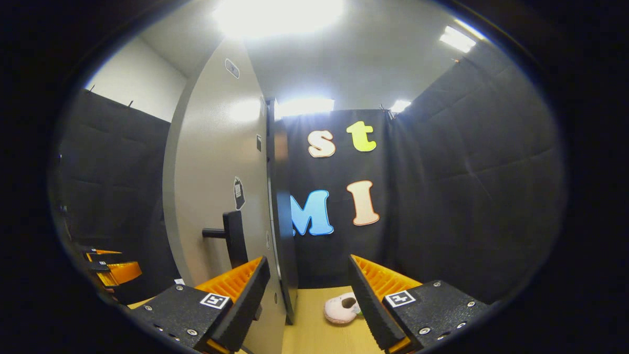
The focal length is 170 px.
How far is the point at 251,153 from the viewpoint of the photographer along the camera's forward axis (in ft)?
1.121

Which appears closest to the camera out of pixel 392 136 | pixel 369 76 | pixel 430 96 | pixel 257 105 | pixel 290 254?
pixel 257 105

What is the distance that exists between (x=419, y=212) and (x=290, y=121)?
1142 millimetres

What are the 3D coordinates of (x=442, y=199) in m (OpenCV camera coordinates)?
(0.591, 0.108, 0.596)

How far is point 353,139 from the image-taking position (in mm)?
1126

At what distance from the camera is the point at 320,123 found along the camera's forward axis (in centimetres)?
122.3

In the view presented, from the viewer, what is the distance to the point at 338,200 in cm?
95.0

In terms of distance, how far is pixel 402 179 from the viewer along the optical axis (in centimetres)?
91.3

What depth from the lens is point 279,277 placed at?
15.67 inches

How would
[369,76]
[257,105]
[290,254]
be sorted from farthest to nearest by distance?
[369,76], [290,254], [257,105]

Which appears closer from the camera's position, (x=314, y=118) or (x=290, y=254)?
(x=290, y=254)

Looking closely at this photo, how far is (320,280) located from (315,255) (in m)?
0.178

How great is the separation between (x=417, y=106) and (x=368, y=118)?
1.486ft

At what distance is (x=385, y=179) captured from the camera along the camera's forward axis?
3.228 ft

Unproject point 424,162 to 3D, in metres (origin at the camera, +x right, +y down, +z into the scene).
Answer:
(0.590, -0.093, 0.756)

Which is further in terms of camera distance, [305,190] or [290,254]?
[305,190]

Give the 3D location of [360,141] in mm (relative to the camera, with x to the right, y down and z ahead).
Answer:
(326, -286, 1118)

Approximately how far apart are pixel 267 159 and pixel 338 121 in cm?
92.5

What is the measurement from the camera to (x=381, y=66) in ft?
4.710

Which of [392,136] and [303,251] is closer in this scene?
[303,251]

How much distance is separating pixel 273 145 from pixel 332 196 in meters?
0.588

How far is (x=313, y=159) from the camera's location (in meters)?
1.080

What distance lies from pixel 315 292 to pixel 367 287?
2.605ft
